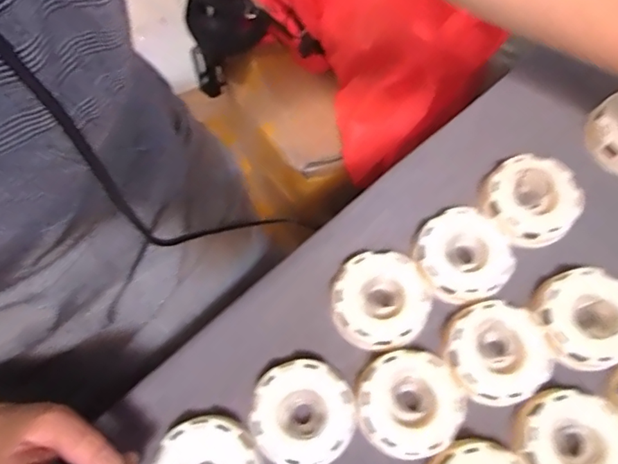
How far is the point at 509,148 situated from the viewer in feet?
1.364

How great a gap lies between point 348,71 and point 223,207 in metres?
0.404

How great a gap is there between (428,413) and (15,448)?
240 millimetres

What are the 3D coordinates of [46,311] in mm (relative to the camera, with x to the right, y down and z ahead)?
(-194, 59, 381)

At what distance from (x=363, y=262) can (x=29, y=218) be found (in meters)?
0.209

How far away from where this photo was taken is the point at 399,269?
1.168 ft

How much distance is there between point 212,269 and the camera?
47.5 cm

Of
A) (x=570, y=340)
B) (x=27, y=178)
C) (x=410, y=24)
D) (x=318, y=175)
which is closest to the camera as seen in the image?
(x=27, y=178)

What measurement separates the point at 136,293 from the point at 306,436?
0.737 ft

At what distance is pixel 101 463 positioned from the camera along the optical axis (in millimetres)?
278

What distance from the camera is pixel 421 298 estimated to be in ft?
1.147

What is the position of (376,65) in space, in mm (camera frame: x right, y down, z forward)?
(96, -237, 737)

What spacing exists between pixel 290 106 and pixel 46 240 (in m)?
0.542

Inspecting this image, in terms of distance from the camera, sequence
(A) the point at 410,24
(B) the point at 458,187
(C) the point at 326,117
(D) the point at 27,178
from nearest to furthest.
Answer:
(D) the point at 27,178 → (B) the point at 458,187 → (A) the point at 410,24 → (C) the point at 326,117

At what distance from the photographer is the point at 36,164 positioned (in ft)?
0.838

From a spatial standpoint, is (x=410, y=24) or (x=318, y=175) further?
(x=318, y=175)

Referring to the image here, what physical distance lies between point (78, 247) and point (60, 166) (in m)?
0.127

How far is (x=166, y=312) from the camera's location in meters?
0.461

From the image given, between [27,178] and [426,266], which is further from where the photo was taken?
[426,266]

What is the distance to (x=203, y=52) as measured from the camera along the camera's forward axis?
3.173 feet

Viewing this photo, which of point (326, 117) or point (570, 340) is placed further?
point (326, 117)

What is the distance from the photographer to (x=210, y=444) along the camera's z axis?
1.066ft

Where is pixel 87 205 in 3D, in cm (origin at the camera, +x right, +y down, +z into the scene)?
(-15.3, -1.8, 35.6)
